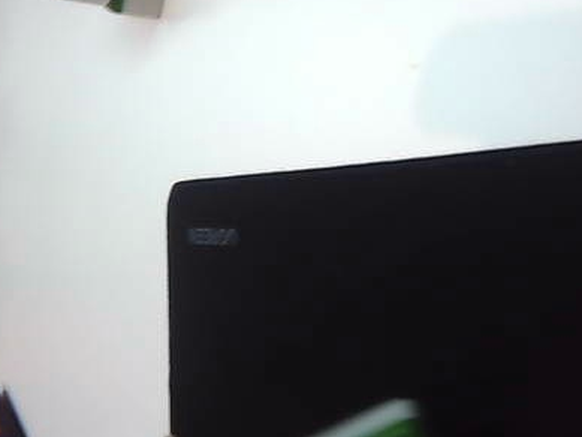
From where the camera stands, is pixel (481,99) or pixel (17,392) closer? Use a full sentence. Weighing pixel (481,99) against pixel (17,392) for camera distance, the nearer is pixel (481,99).
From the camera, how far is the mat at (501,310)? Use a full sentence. The estimated depth of the mat at (501,310) from the camera is 15.5 cm.
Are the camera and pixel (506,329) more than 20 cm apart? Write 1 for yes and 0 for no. 0
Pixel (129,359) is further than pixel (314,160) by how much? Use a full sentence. Seen from the camera, pixel (129,359) lies further off than pixel (314,160) by about 12.6 cm.
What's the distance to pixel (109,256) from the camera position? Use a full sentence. In this image, the depth of pixel (109,256) is roughly 35.8 cm.
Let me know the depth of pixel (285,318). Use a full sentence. From the look of it, pixel (285,318) is 22.7 cm from the camera.
